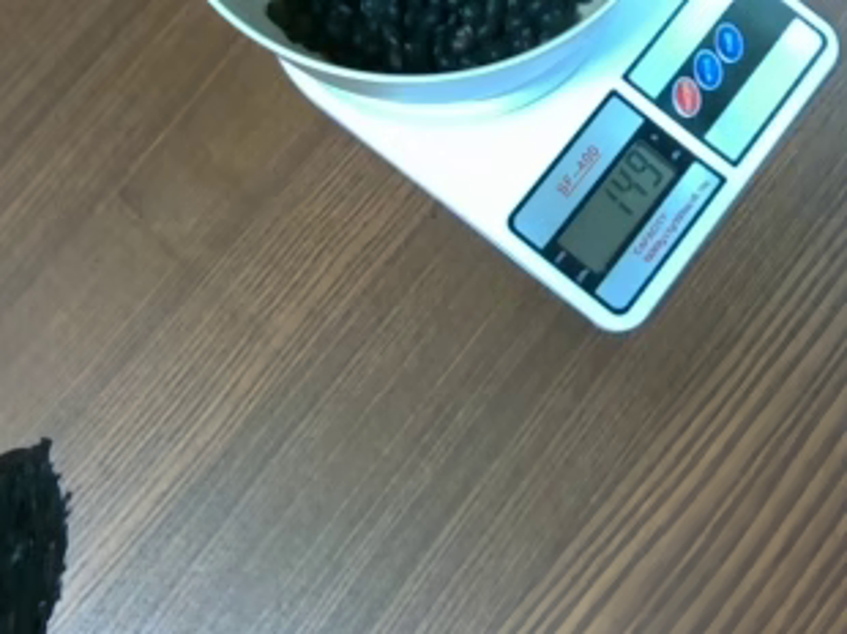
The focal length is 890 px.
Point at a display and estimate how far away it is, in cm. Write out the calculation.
Pixel: (635, 187)
Edges: (579, 257), (656, 155)
Span in the image = sqrt((656 - 579)**2 + (257 - 155)**2) = 128 px
Actual span ~ 4.9 cm
Depth = focal length * actual span / span in the image = 890 * 4.9 / 128 = 34.1 cm
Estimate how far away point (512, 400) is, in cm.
33.3
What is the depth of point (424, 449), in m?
0.328
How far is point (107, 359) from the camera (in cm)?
33.8
